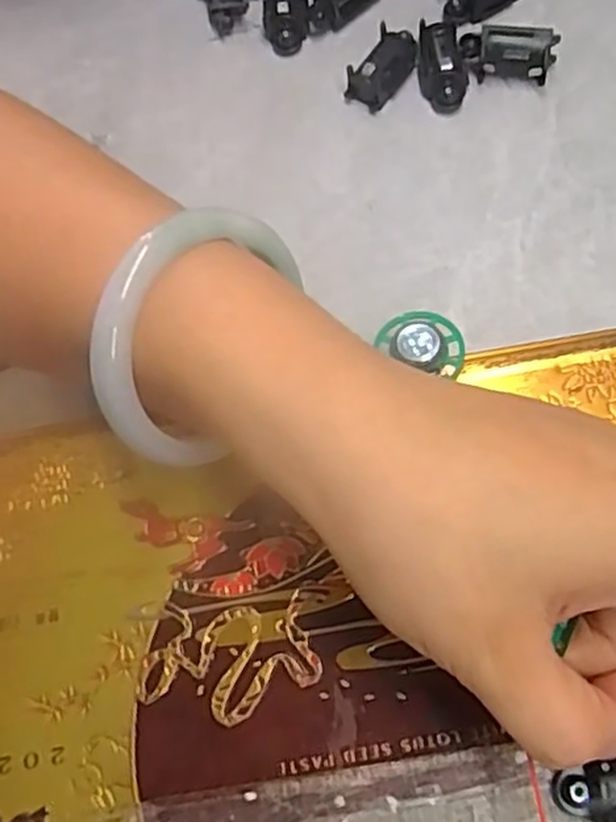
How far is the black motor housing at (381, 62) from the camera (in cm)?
28.9
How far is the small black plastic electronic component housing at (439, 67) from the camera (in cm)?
28.6
